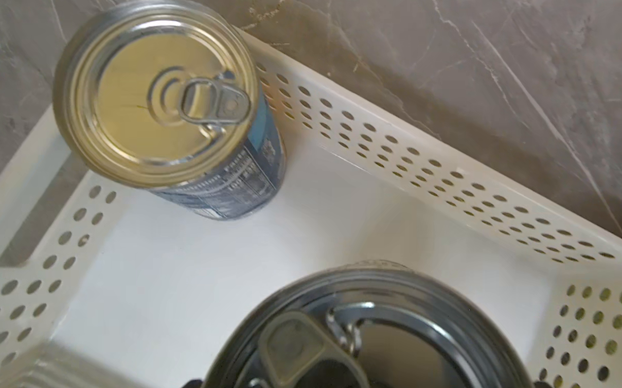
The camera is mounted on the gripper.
- Say the depth of the spot at pixel (471, 189). In centimetres, please. Use a full sentence.
- The spot at pixel (471, 189) has a depth from the camera of 20.5 centimeters.
- Say the depth of the spot at pixel (202, 31). In centimetres, please. Use a full sentence.
- The spot at pixel (202, 31) has a depth from the camera of 17.5 centimeters.
- Say the depth of the spot at pixel (335, 186). In centimetres, please. Use a full sentence.
- The spot at pixel (335, 186) has a depth from the camera of 26.8 centimeters.
- Say the depth of the spot at pixel (249, 152). In centimetres, please. Use a full sentence.
- The spot at pixel (249, 152) has a depth from the camera of 17.8 centimeters.
